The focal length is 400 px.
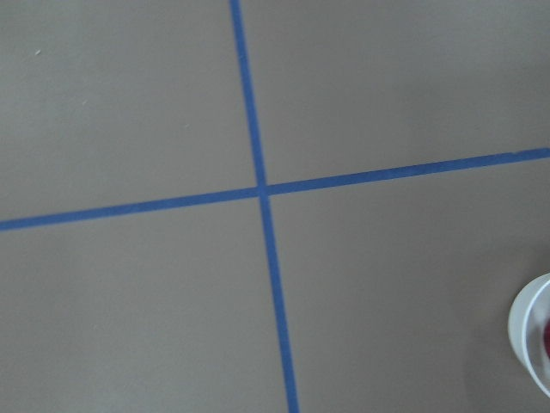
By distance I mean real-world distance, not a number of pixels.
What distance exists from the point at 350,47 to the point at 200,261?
0.243 metres

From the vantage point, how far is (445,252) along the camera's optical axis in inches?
14.22

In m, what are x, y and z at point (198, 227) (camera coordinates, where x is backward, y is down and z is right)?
(-0.374, 0.018, -0.072)

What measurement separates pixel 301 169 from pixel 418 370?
0.690 ft

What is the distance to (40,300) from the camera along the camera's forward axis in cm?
37.9

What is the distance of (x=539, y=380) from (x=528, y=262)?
9.8 centimetres

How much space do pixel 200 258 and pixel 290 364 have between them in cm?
12.7

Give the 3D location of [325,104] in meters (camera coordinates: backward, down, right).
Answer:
(-0.372, -0.097, 0.046)

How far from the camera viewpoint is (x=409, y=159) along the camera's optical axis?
36.6 cm

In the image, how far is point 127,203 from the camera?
0.379 m

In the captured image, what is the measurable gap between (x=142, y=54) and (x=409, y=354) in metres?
0.374

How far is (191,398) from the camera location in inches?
14.51

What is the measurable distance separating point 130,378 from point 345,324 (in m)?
0.206

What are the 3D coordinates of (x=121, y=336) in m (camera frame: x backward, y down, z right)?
(-0.374, 0.120, -0.144)

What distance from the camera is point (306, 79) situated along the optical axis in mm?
374

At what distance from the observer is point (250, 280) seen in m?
0.370

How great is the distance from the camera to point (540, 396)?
1.153ft

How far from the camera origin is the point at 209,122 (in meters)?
0.377
